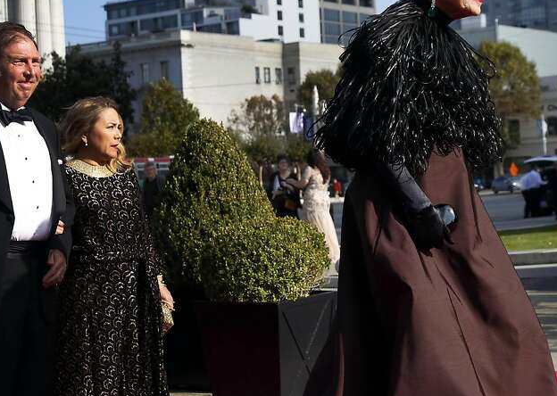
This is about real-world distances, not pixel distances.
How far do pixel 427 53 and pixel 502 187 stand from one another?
2731 inches

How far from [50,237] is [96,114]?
738 mm

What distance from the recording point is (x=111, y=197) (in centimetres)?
503

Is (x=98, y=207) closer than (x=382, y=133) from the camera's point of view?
No

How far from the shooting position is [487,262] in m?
3.81

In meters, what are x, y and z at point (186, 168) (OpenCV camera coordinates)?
(-0.57, -0.19, 7.36)

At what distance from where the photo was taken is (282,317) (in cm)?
633

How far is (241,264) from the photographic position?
21.2 ft

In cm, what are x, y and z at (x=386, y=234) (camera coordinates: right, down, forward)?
(35, 12, 379)

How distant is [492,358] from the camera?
12.2 ft

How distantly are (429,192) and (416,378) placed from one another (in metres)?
0.64

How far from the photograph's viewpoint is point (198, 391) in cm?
755

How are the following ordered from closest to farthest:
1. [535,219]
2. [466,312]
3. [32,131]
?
[466,312]
[32,131]
[535,219]

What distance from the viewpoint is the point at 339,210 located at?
48.6m

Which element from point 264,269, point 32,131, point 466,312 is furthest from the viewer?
point 264,269

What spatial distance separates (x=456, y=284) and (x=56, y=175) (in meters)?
1.69

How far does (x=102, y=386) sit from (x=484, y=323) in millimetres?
1800

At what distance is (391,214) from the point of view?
3.83 m

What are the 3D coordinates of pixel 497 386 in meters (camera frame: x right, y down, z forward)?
(0.68, 0.58, 3.66)

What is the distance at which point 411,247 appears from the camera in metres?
3.75

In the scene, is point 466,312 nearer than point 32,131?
Yes

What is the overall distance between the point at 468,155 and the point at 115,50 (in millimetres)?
57933

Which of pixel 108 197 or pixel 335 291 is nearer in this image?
pixel 108 197
